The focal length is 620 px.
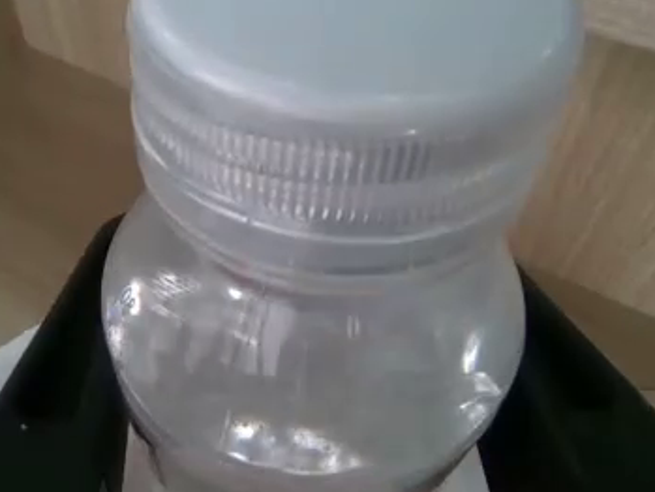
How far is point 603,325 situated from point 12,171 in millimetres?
423

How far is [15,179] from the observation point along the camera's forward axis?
16.99 inches

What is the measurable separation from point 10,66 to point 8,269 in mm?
244

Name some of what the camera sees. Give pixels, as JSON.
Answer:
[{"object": "water bottle", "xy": [319, 263]}]

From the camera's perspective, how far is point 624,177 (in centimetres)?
36.0

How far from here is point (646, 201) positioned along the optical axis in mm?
362

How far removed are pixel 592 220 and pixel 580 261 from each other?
0.033m

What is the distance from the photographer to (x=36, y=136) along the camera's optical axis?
0.464 m

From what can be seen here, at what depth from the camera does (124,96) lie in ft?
1.659

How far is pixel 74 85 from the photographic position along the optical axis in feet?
1.675

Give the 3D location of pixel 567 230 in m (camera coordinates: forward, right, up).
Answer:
(0.398, 0.143, 0.009)

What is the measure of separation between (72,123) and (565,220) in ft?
1.215

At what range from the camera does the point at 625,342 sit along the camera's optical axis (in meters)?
0.402

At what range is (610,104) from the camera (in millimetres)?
338

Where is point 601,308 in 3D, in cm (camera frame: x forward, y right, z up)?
(41.1, 16.9, -4.0)
